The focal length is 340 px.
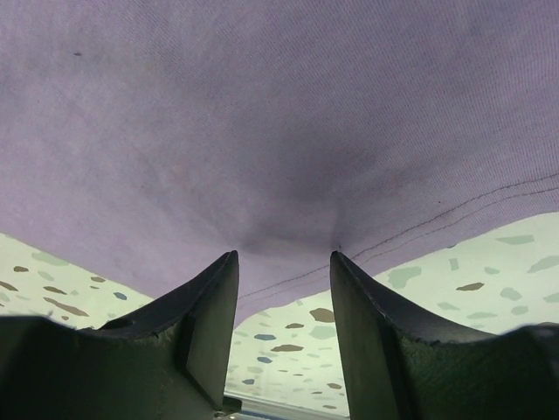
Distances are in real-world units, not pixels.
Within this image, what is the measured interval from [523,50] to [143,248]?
0.164 meters

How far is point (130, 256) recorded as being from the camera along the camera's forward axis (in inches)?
6.90

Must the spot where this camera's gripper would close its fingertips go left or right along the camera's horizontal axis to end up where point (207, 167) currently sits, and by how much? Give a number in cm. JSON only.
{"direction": "left", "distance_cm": 2.7}

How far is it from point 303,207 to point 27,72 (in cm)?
9.8

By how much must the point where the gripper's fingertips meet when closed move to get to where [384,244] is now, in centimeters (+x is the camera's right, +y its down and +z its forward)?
(4.5, -0.5, 0.2)

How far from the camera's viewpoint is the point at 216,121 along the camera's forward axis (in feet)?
0.355

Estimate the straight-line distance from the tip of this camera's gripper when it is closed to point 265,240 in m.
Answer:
0.012

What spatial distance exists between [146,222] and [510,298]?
190 mm

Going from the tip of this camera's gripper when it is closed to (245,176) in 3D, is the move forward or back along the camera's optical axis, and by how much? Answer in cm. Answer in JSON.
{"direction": "back", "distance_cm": 2.4}

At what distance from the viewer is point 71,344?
0.129 feet

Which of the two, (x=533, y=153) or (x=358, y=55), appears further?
(x=533, y=153)

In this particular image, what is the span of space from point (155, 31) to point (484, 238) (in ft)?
0.469

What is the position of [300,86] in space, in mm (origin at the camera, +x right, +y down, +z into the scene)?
(4, -36, 97)

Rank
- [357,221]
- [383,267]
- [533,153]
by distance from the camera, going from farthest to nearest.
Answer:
[383,267] > [357,221] > [533,153]

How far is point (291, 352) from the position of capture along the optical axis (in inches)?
10.58

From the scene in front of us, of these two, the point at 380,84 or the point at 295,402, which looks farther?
the point at 295,402

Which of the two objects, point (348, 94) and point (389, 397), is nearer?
point (389, 397)

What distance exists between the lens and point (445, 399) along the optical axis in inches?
1.92

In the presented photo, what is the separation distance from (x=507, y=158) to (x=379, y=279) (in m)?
0.085

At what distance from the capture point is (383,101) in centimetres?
9.8

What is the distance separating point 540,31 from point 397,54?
1.30 inches

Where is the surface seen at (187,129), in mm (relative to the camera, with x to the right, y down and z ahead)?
(-32, -28, 112)

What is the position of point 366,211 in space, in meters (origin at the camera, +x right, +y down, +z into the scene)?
(0.031, -0.002, 0.135)

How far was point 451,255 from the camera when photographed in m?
0.156

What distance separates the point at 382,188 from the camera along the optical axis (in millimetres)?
126

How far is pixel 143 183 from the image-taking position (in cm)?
13.2

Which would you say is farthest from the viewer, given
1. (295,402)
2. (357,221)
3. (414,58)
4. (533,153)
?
(295,402)
